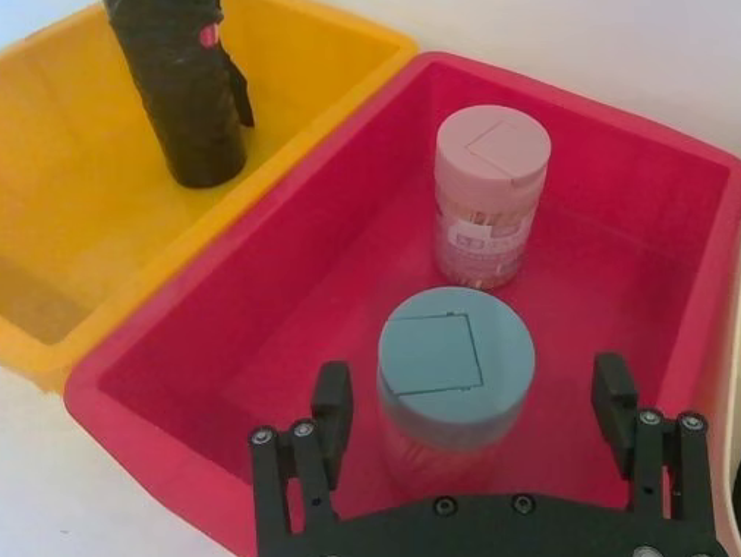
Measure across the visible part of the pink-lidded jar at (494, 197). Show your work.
Real size ≈ 4.7 cm
Opposite edges: (435, 185), (538, 207)
Size in pixels = √((538 − 435)² + (207 − 185)²) = 105 px
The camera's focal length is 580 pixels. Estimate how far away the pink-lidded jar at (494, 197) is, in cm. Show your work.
Distance = focal length × real size ÷ size in pixels = 580 × 4.7 ÷ 105 = 26.0 cm
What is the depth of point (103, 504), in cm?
22.3
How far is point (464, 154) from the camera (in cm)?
24.1
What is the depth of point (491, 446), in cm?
18.4
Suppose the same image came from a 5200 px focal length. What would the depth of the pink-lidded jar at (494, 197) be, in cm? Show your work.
Distance = focal length × real size ÷ size in pixels = 5200 × 4.7 ÷ 105 = 232.8 cm
